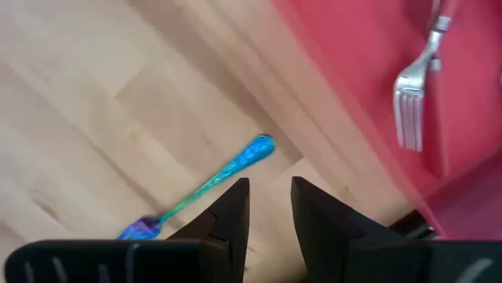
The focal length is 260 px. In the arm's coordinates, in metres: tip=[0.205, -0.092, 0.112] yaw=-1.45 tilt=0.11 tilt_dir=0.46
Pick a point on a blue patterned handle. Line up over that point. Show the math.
Blue patterned handle: pixel (259, 149)
Where the gripper would land: (265, 129)
Offset right in the image ~ -0.005 m
Offset up in the image ~ -0.018 m
Image right, in the arm's axes = (cos(yaw), sin(yaw)) = (cos(-1.45), sin(-1.45)) = (0.121, -0.993)
Image up, in the arm's axes = (-sin(yaw), cos(yaw)) = (0.993, 0.121)
Move = offset right * image right + offset up * image up = -0.005 * (0.121, -0.993) + (-0.018) * (0.993, 0.121) = (-0.018, 0.003) m
New position = tip + move = (0.205, -0.092) + (-0.018, 0.003) = (0.187, -0.089) m
Distance to move = sqrt((-0.018)**2 + 0.003**2) = 0.018 m
Lined up to begin with (within 0.02 m)? 0.018 < 0.02, so yes
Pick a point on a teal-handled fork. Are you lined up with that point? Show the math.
Teal-handled fork: pixel (143, 229)
Where the gripper would land: (265, 129)
Offset right in the image ~ -0.118 m
Offset up in the image ~ -0.101 m
Image right, in the arm's axes = (cos(yaw), sin(yaw)) = (cos(-1.45), sin(-1.45)) = (0.121, -0.993)
Image up, in the arm's axes = (-sin(yaw), cos(yaw)) = (0.993, 0.121)
Move = offset right * image right + offset up * image up = -0.118 * (0.121, -0.993) + (-0.101) * (0.993, 0.121) = (-0.115, 0.105) m
New position = tip + move = (0.205, -0.092) + (-0.115, 0.105) = (0.090, 0.013) m
Distance to move = sqrt((-0.115)**2 + 0.105**2) = 0.156 m
Lined up (within 0.02 m)? 0.156 >= 0.02, so no
